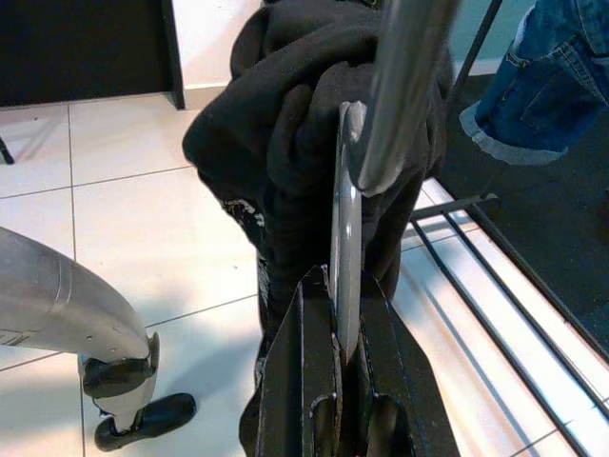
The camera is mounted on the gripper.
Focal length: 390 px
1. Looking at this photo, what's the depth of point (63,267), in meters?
0.368 meters
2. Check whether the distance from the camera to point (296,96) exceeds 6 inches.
no
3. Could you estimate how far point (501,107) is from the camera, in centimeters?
51.2 centimeters
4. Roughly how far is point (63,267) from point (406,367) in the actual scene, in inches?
15.2 inches
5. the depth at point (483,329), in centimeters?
96.8 centimeters
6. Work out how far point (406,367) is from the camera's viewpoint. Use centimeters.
7.0 centimeters
